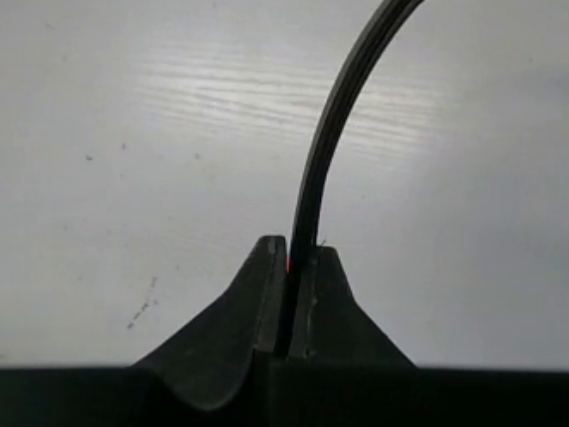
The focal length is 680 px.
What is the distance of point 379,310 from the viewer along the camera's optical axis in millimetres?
421

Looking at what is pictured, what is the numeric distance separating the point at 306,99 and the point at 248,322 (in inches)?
13.16

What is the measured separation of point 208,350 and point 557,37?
361 mm

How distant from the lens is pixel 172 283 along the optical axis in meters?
0.45

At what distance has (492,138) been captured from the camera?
0.40 metres

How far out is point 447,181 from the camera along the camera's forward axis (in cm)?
40.5

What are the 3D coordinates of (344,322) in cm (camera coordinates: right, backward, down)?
(0.9, -9.7, 1.5)

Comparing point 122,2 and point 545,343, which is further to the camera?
point 122,2

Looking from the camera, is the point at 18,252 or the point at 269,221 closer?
the point at 269,221

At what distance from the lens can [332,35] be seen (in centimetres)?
41.2

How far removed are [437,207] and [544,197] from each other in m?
0.06

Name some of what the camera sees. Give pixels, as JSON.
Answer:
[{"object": "thin headband", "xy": [358, 52]}]

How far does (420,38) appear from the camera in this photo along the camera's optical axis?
40.0cm

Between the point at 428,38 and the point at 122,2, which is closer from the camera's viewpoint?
the point at 428,38

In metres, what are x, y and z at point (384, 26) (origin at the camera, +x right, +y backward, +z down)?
(0.017, -0.116, -0.033)

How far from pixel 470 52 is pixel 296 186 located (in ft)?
0.44

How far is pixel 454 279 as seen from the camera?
0.41 meters

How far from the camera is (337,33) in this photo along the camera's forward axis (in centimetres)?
41.2
